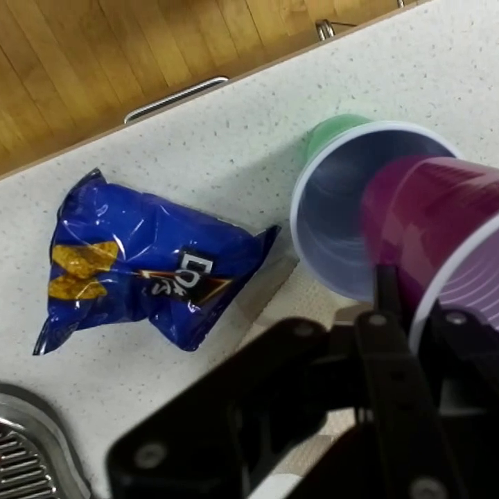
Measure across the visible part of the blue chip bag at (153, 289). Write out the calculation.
True size: about 11.4 cm
Edge pixels: (49, 256), (222, 312)
Size in pixels = sqrt((222 - 49)^2 + (312 - 256)^2) = 182 px
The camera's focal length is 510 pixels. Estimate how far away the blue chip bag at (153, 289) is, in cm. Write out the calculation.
Distance = focal length * true size / size in pixels = 510 * 11.4 / 182 = 31.9 cm
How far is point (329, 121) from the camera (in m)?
0.34
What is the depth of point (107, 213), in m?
0.32
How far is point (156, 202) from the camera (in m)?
0.34
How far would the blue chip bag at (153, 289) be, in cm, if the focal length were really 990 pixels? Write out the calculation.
Distance = focal length * true size / size in pixels = 990 * 11.4 / 182 = 62.0 cm
